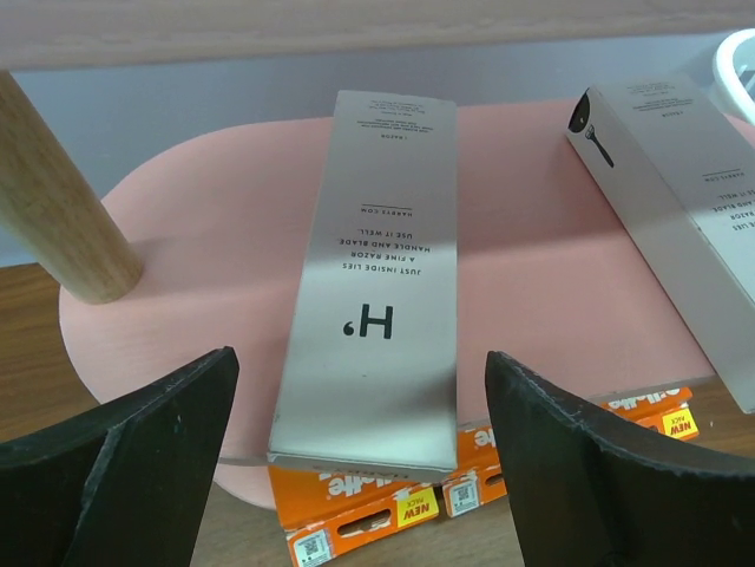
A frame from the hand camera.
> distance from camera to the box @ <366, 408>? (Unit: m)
Close to 0.14 m.
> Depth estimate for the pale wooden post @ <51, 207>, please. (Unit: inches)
It's roughly 6 in from the lens.
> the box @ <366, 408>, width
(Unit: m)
0.05 m wide.
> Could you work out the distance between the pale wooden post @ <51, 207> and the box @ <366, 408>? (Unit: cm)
Approximately 12 cm.
